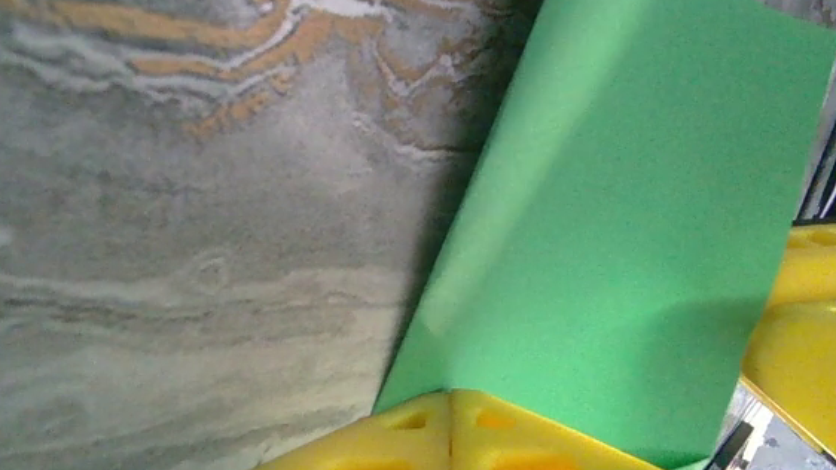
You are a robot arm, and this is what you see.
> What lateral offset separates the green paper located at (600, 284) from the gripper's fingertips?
right: 2.7 centimeters
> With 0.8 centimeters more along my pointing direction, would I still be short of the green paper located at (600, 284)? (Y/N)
Y
